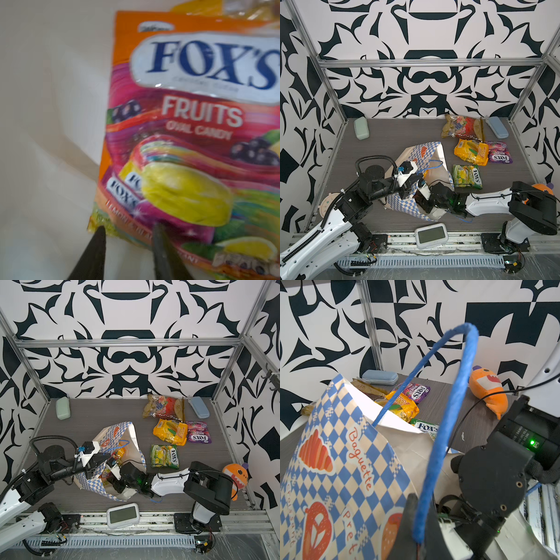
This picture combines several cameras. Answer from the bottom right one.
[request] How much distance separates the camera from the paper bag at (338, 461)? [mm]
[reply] Around 157 millimeters.
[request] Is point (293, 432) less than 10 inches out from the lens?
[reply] Nope.
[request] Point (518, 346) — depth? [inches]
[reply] Around 23.1 inches.
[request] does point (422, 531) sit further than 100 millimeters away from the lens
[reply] Nope.
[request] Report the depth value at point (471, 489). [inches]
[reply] Around 5.9 inches.
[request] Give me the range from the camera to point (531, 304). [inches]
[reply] Around 19.7 inches.
